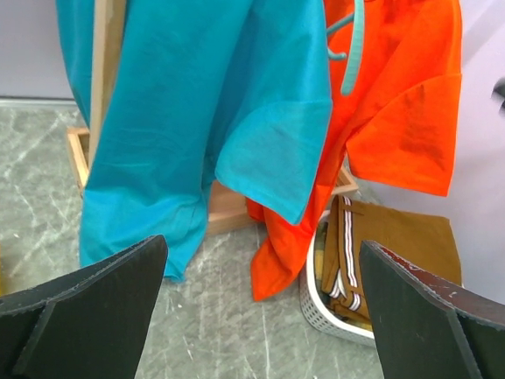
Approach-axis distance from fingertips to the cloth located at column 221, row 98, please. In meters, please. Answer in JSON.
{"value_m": 0.269}
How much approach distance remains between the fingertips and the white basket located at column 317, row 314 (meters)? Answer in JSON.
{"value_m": 0.137}
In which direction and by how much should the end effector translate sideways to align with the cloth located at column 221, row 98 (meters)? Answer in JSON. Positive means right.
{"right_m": -0.061}
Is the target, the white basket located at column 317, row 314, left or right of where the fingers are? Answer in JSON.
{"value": "right"}
